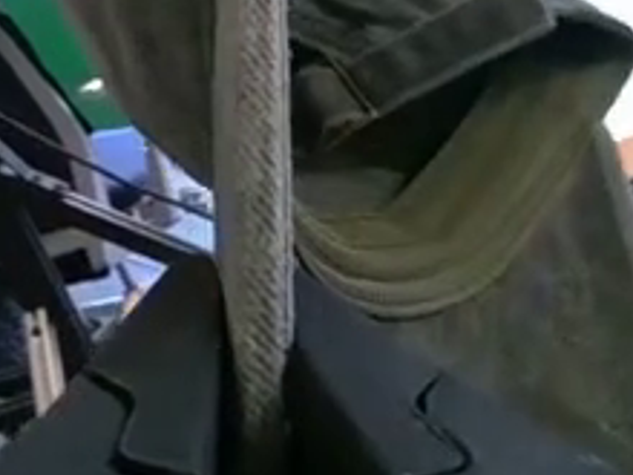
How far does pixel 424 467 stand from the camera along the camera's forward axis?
65 millimetres

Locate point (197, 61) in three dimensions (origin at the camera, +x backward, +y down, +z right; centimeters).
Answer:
(-11.6, -2.2, -1.5)

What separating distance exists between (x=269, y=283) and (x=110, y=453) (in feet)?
0.093

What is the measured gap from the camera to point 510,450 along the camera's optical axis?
0.068 meters

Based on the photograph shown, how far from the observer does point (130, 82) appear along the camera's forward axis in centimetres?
12.1

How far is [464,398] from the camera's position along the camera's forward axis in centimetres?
7.6

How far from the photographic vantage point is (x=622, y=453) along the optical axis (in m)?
0.177

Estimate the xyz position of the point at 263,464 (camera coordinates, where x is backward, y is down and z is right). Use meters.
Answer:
(-0.086, 0.020, -0.005)

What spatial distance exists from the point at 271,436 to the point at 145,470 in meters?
0.027

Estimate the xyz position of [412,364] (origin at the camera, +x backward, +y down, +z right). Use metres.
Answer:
(-0.081, 0.010, 0.007)

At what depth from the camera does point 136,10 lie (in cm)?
11.6

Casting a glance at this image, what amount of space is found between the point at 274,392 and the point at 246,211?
0.055ft

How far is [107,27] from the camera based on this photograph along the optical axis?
12.0 cm

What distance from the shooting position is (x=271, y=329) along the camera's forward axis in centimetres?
8.8

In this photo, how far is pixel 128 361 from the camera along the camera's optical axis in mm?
76
